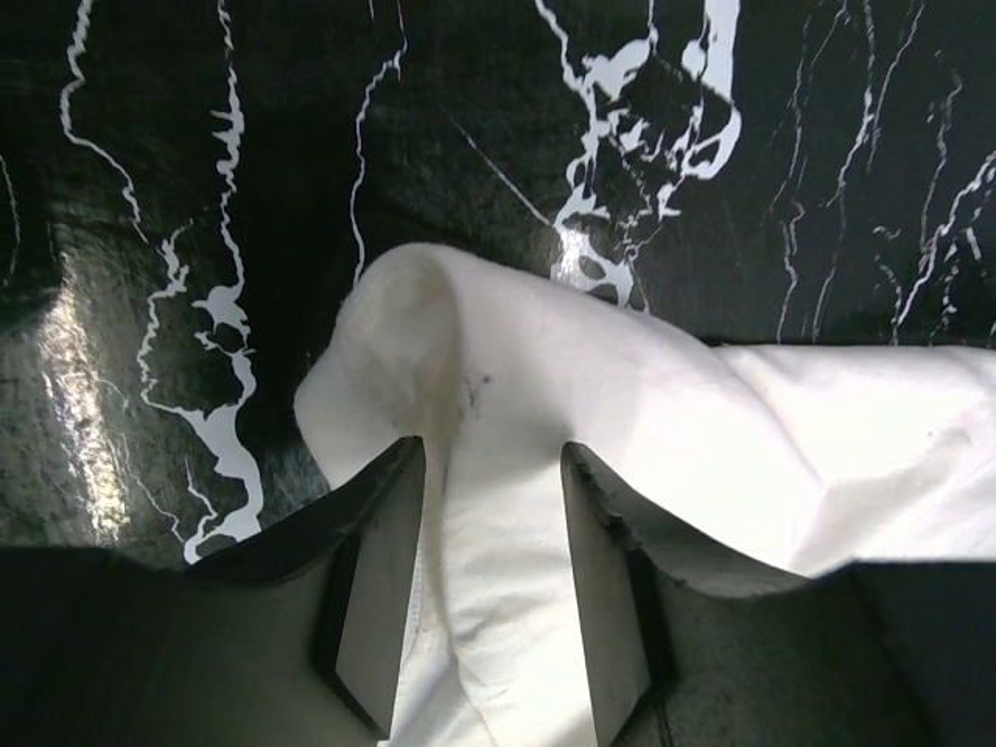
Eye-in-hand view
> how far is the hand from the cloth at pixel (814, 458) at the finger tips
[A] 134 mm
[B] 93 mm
A
